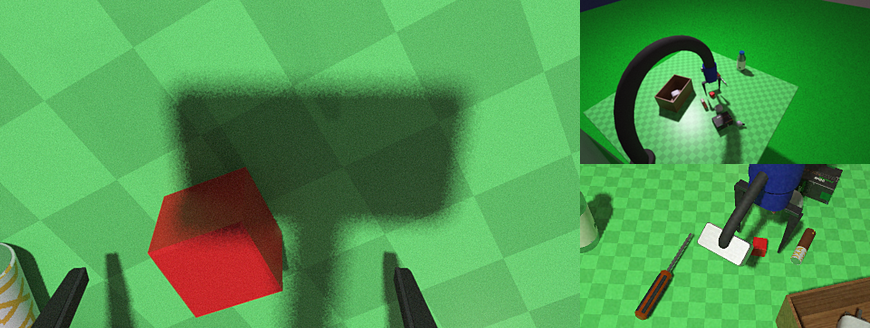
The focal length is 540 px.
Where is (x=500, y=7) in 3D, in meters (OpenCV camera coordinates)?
(0.042, -0.031, 0.107)

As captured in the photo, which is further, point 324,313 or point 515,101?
point 324,313

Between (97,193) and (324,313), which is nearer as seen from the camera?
(97,193)

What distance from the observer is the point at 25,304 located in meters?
0.135

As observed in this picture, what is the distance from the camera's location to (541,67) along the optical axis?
0.114 m

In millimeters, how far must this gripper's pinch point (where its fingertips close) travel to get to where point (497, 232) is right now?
67

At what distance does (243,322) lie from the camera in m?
0.155

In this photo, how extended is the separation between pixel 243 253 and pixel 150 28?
50 millimetres

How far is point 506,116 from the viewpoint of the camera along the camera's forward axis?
4.75 inches

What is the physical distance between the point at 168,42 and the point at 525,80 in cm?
7.6

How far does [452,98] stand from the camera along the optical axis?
0.118 m

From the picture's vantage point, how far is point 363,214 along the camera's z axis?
5.31 inches

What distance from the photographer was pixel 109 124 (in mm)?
120

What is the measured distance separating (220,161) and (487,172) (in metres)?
0.063

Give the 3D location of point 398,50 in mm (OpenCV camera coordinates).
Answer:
(23, -23, 112)

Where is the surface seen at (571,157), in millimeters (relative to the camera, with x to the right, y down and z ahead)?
(66, -2, 127)

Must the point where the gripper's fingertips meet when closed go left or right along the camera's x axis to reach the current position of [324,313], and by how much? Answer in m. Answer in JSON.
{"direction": "right", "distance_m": 0.021}

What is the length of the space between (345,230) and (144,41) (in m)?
0.067

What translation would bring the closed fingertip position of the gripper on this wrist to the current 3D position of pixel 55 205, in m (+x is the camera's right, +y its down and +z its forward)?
(-0.046, -0.014, 0.010)

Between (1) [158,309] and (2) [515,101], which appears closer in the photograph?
(2) [515,101]

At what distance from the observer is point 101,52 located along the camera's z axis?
0.363 ft

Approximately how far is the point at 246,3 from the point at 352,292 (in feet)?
0.277

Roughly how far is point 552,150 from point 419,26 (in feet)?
0.151

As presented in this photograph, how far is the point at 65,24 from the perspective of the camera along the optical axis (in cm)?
10.7
